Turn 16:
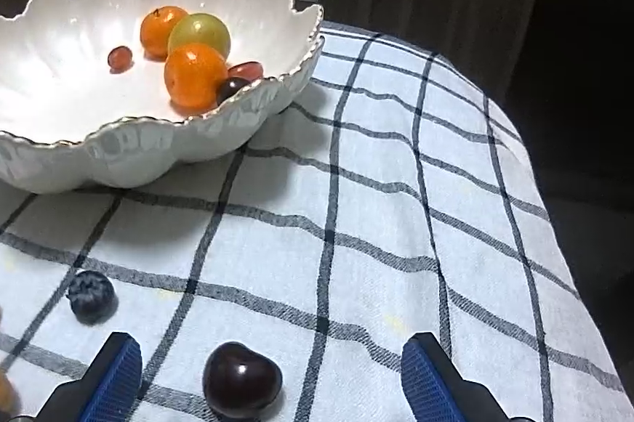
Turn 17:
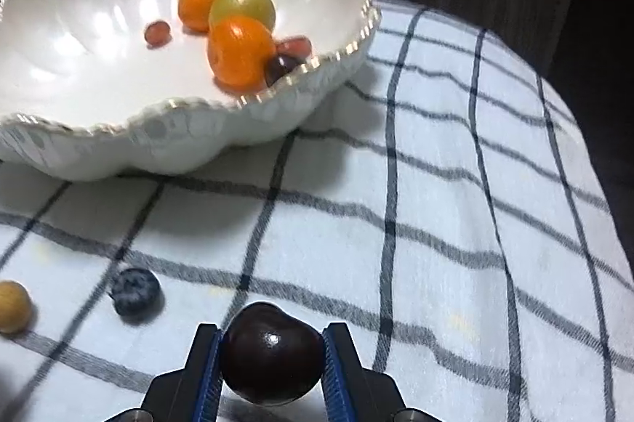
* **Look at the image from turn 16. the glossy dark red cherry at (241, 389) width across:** 2.7 centimetres
